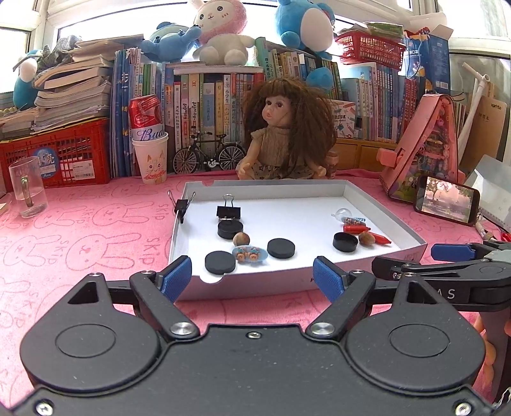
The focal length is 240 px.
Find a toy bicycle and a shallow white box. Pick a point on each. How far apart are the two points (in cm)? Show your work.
Toy bicycle: pixel (187, 161), depth: about 52.3 cm
Shallow white box: pixel (295, 211), depth: about 38.3 cm
Difference across the image: about 24.4 cm
Depth difference = 52.3 - 38.3 = 14.0 cm
Total distance = sqrt(difference across the image^2 + depth difference^2) = sqrt(24.4^2 + 14.0^2) = 28.1 cm
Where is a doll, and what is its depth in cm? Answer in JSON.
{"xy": [288, 122], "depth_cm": 44.4}
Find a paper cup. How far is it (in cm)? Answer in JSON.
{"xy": [151, 152], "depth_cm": 43.3}
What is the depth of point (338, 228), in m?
0.339
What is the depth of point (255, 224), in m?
0.342
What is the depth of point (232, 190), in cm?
40.6
